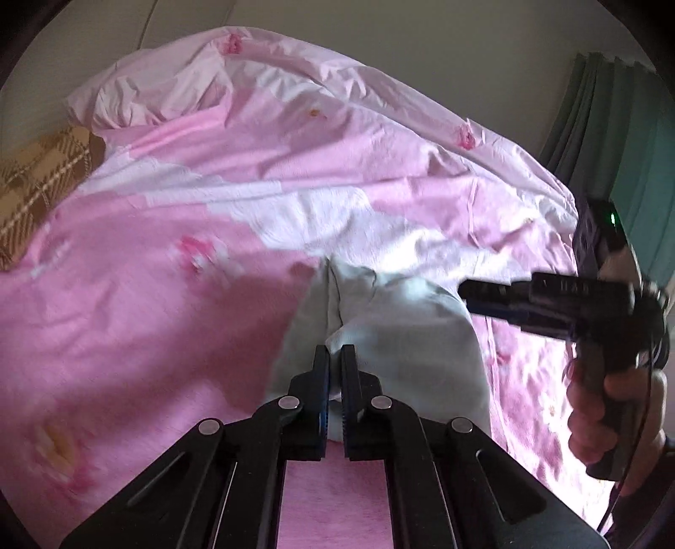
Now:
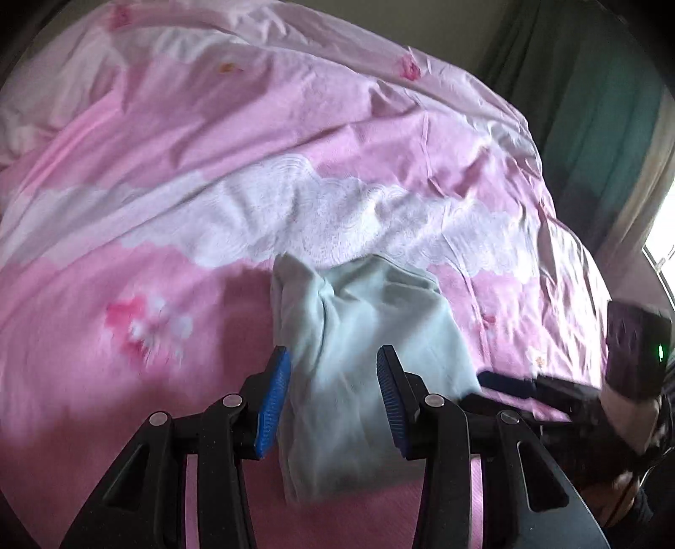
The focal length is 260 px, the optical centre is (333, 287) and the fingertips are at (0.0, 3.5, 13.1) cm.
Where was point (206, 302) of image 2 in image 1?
[259, 265]
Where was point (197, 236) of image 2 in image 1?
[267, 222]
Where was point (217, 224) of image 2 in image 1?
[284, 219]
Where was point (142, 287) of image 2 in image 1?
[213, 237]
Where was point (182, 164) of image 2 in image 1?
[267, 176]
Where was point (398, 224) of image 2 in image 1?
[432, 261]
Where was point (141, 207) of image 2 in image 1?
[228, 191]
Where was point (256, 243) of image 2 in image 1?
[311, 242]
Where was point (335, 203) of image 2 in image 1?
[381, 231]
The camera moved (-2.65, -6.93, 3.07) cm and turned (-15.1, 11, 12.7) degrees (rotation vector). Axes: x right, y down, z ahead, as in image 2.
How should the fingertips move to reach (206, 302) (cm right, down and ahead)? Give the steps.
In image 1: (259, 265)
Lens distortion: small
Without the rotation = (259, 265) rotated by (15.1, -11, -12.7) degrees = (184, 214)
Parallax in y = 214 − 302 = -88 px
Pixels from centre = 214 − 287 = -73 px
Depth = (focal length × move down − pixels from centre × move ahead) / parallax = (260 × (-6.93) − (-73) × 3.07) / (-88) = (-1801.8 − (-224.11)) / (-88) = -1577.69 / (-88) = 17.9 cm
Right of the camera ≈ -9.5 cm
Down from the camera ≈ 1.2 cm
Offset = (right, down, depth) − fingertips = (-9.5, 1.2, 17.9) − (0.0, 3.5, 13.1) = (-9.5, -2.3, 4.8) cm
Is that point where the fingertips would close? no
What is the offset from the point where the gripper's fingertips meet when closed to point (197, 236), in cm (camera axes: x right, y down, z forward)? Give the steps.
In image 1: (267, 222)
Lens distortion: significant, but it mostly cancels in the depth
Without the rotation = (267, 222) rotated by (15.1, -11, -12.7) degrees = (176, 160)
Parallax in y = 160 − 236 = -76 px
Pixels from centre = 160 − 287 = -127 px
Depth = (focal length × move down − pixels from centre × move ahead) / parallax = (260 × (-6.93) − (-127) × 3.07) / (-76) = (-1801.8 − (-389.89)) / (-76) = -1411.91 / (-76) = 18.6 cm
Right of the camera ≈ -11.0 cm
Down from the camera ≈ -4.0 cm
Offset = (right, down, depth) − fingertips = (-11.0, -4.0, 18.6) − (0.0, 3.5, 13.1) = (-11.0, -7.5, 5.5) cm
Is that point where the fingertips would close? no
